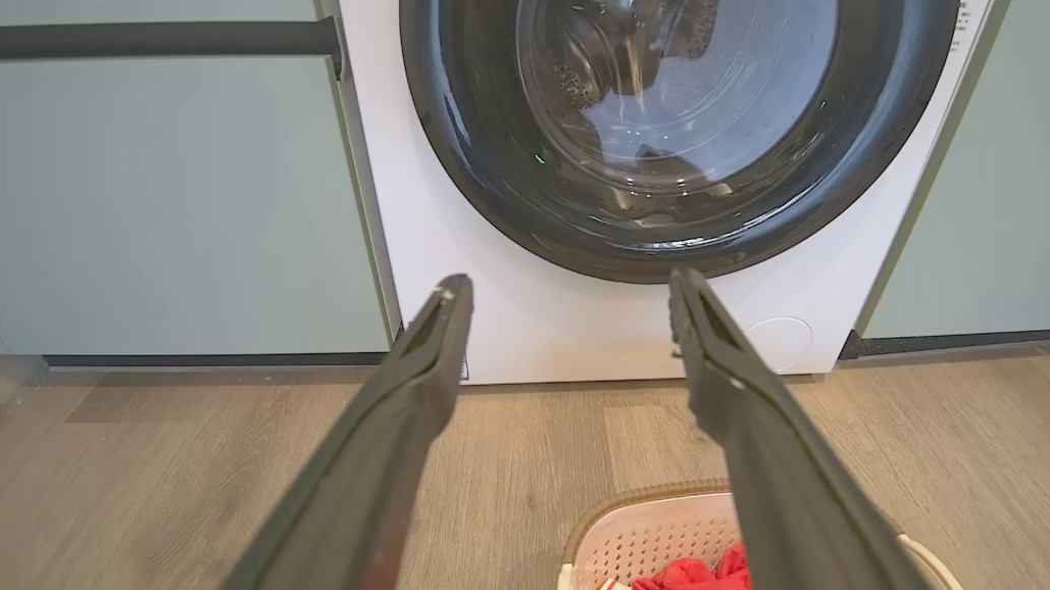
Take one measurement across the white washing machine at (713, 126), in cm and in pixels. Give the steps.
Actual span ≈ 60.4 cm
Endpoints: (363, 126), (940, 126)
Span in pixels = 940 − 363 = 577 px
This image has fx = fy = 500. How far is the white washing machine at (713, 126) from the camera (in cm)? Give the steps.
Distance from the camera = focal length × actual span ÷ span in pixels = 500 × 60.4 ÷ 577 = 52.3 cm
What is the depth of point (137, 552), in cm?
52.1
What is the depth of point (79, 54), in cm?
43.3
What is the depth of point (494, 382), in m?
0.698
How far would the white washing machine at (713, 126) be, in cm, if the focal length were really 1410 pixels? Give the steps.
Distance from the camera = focal length × actual span ÷ span in pixels = 1410 × 60.4 ÷ 577 = 147.6 cm
